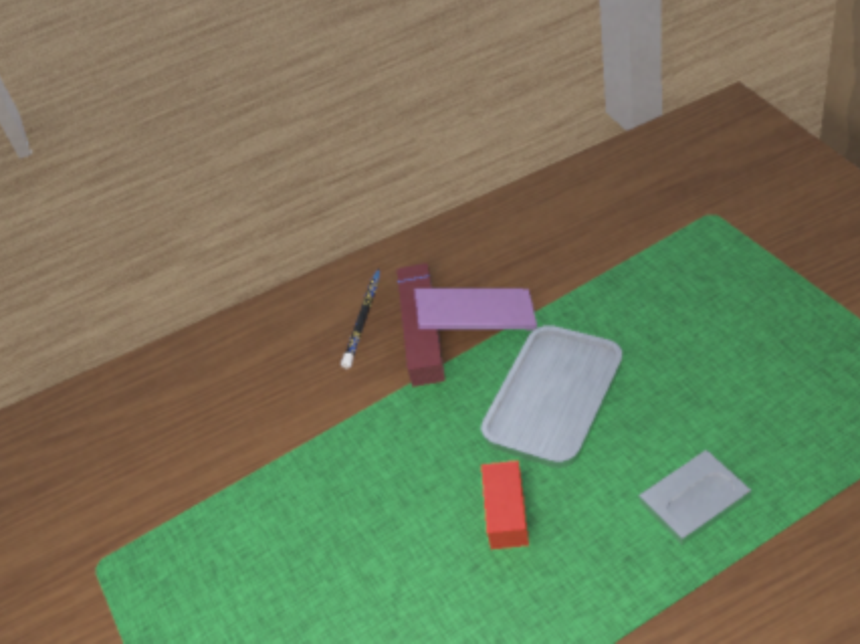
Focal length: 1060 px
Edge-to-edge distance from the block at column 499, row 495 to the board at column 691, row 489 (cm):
9.3
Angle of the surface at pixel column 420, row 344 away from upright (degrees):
90
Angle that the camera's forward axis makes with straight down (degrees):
43
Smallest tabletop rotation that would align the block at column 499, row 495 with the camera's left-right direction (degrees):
88
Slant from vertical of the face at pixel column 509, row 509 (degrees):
90
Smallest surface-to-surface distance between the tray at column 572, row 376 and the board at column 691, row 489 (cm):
6.5
